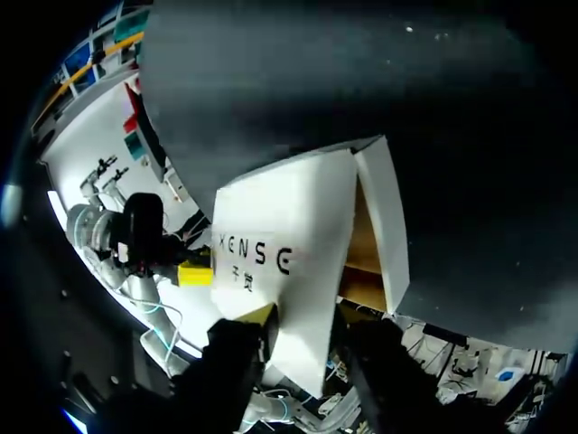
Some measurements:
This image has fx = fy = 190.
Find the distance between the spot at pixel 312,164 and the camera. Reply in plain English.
That's 3.8 in.
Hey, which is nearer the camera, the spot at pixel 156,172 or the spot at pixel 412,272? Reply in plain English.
The spot at pixel 412,272 is closest.
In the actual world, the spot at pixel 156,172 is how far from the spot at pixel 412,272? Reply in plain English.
That's roughly 75.3 in.
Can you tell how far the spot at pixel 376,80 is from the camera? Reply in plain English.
About 2.8 in.
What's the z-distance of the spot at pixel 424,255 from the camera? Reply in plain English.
Somewhere near 5.1 in.
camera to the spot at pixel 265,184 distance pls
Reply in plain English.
Its depth is about 5.3 in.
